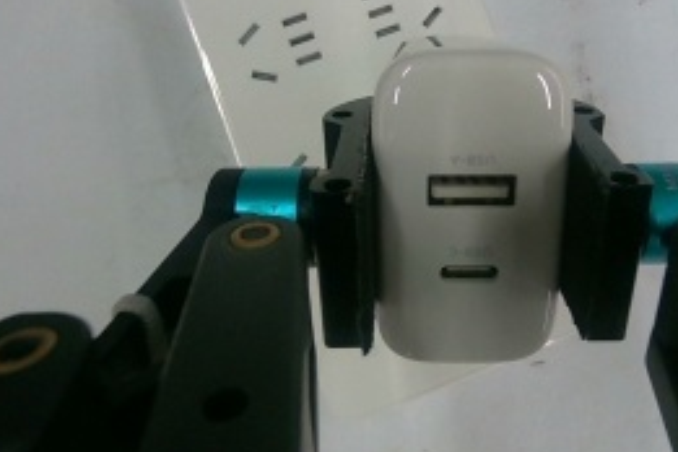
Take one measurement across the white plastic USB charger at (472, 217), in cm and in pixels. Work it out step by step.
Physical span ≈ 5.4 cm
Opposite edges: (472, 50), (472, 362)
Span in pixels = 362 − 50 = 312 px
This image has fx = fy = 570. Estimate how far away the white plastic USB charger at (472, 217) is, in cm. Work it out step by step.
Depth = focal length × physical span / span in pixels = 570 × 5.4 / 312 = 9.9 cm
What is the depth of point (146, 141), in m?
0.19
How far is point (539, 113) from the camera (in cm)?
8.9
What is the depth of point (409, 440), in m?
0.19
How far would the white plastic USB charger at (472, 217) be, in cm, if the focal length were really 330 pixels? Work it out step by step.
Depth = focal length × physical span / span in pixels = 330 × 5.4 / 312 = 5.7 cm
